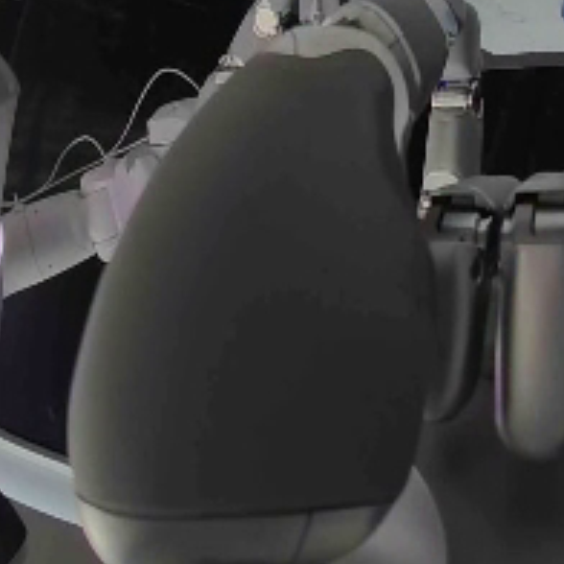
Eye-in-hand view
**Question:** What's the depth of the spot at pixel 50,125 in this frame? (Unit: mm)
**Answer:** I'd estimate 1519 millimetres.

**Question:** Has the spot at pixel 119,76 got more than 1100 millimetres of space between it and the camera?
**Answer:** yes

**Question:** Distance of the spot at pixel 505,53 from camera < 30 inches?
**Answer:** yes

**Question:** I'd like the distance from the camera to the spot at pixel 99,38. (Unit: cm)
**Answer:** Depth: 140.4 centimetres.

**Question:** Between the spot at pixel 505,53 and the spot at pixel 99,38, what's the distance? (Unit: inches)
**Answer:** roughly 61.6 inches

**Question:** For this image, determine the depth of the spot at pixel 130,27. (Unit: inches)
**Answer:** It's roughly 54.5 inches from the lens.

